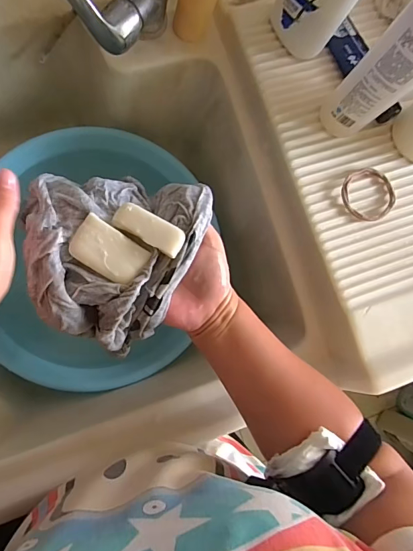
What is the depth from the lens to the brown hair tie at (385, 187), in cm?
40.6
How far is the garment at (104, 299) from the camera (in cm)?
31.9
